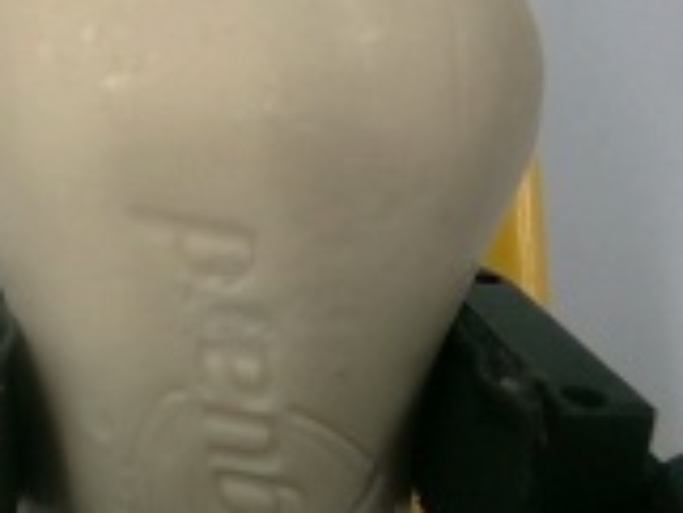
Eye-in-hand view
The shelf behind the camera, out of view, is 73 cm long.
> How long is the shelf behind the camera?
The shelf is 73 cm long.
> What is the distance between the camera and pixel <86, 498>? Measure in inches.
2.8in
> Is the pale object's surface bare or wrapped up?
Bare, not wrapped
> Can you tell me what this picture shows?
A close-up of a smooth, cream-coloured object with raised lettering, sitting between dark gripper parts, with something yellow and a pale grey surface behind it.
> Estimate, in the real 3D scene, the distance from pixel <392, 400> to the cream soap at <243, 392>. Measure in inches.
0.6in
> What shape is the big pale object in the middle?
It is rounded and wide at the top and narrows towards the bottom.
